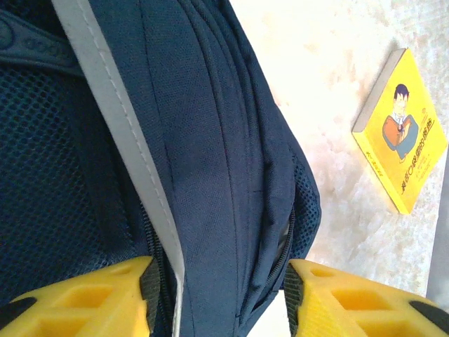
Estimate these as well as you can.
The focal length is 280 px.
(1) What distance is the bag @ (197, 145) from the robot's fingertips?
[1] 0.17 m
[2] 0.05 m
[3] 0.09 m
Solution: 2
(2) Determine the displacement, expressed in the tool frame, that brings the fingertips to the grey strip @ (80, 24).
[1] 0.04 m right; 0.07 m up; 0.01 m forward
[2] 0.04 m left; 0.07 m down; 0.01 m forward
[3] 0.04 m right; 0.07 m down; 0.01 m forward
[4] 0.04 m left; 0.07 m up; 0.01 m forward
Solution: 4
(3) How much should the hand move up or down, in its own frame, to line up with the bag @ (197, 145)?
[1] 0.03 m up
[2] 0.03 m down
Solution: 1
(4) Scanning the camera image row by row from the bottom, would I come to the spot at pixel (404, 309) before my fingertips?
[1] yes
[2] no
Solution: 1
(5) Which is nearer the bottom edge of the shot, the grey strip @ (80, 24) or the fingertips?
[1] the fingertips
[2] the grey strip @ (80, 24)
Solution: 1
